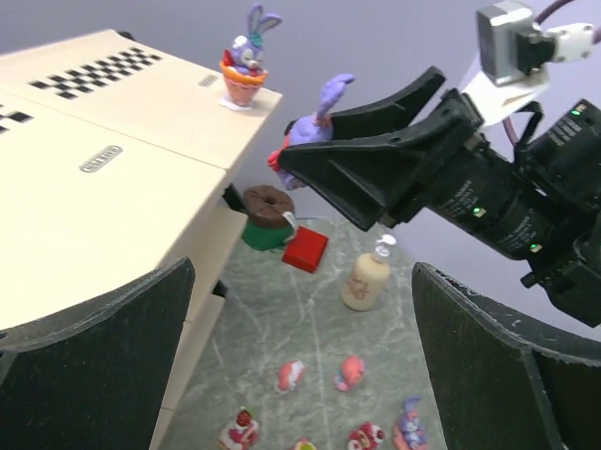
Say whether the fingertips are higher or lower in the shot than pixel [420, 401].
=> higher
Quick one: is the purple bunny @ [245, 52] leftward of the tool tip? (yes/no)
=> yes
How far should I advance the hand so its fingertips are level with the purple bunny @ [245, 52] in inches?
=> 12.1
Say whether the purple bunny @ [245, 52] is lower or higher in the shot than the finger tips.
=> higher
